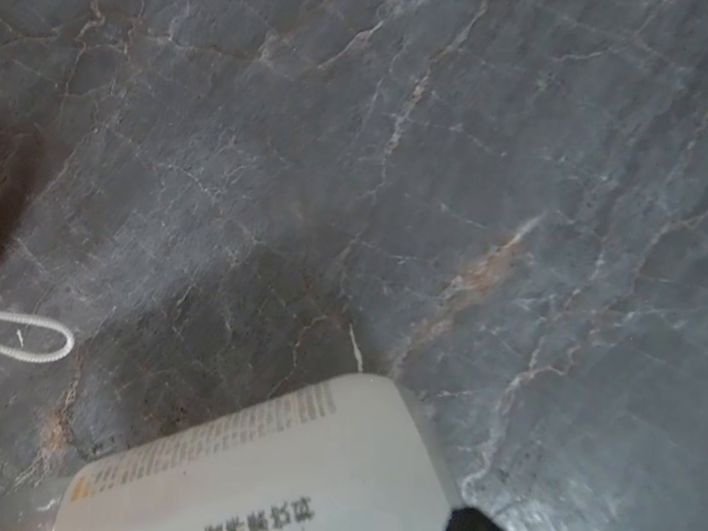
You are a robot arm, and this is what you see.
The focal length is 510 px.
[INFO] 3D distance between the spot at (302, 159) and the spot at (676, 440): 13.9 centimeters
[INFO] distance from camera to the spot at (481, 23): 18.5 centimeters
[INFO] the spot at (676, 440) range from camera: 19.5 centimeters
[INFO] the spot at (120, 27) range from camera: 17.3 centimeters
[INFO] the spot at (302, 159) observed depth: 18.1 centimeters
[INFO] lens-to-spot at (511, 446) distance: 19.1 centimeters
